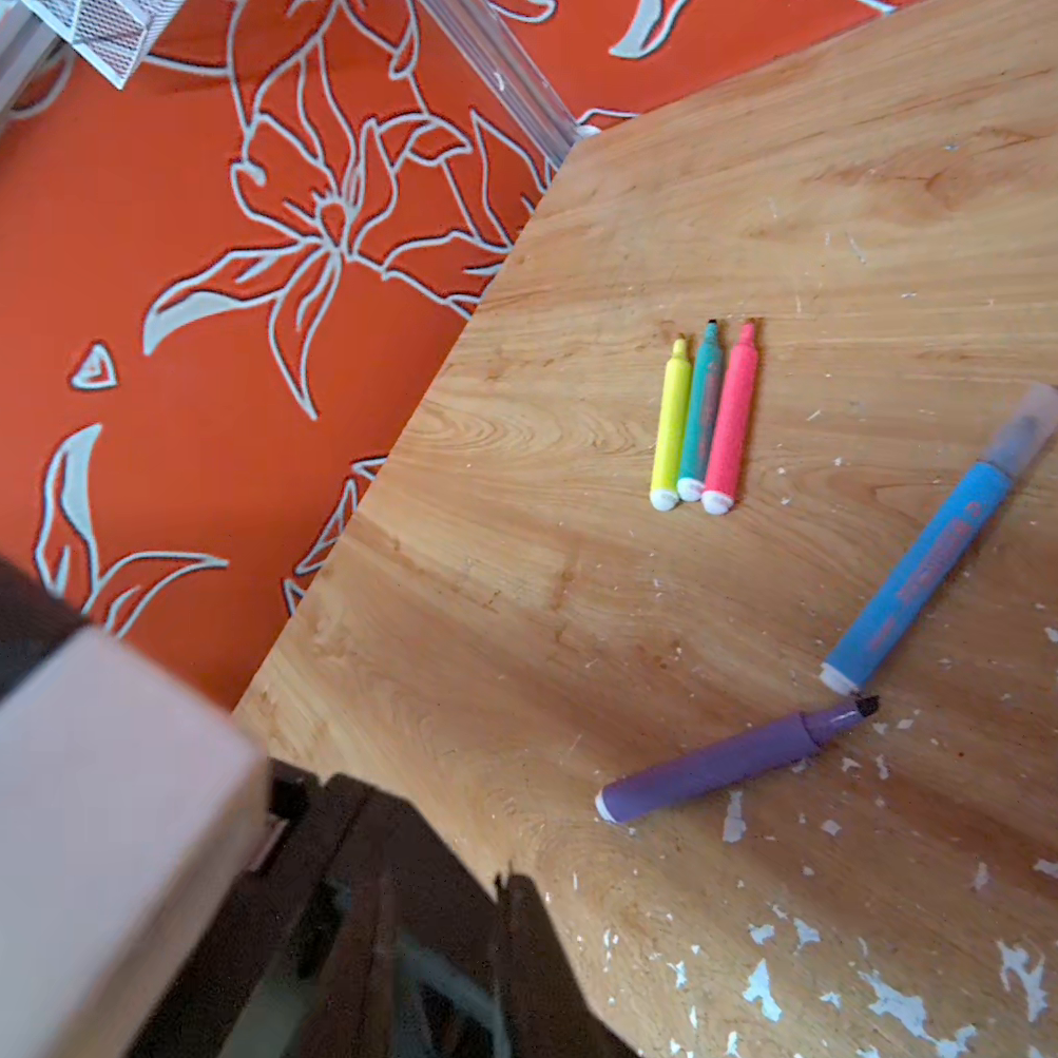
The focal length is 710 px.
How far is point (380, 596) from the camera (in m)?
0.583
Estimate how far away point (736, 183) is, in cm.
50.9
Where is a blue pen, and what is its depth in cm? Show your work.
Location: (852, 664)
Endpoints: (832, 690), (1057, 391)
Size in the image = √((1057 - 832)² + (690 - 391)²) = 374 px
Real size ≈ 13.6 cm
Distance from the camera = focal length × real size / size in the image = 710 × 13.6 / 374 = 25.8 cm
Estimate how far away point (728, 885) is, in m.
0.276
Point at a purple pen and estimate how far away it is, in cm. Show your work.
Location: (782, 743)
Endpoints: (598, 810), (877, 708)
Size in the image = √((877 - 598)² + (810 - 708)²) = 297 px
Real size ≈ 12.0 cm
Distance from the camera = focal length × real size / size in the image = 710 × 12.0 / 297 = 28.7 cm
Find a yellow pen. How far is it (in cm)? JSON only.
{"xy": [676, 364], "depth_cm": 43.2}
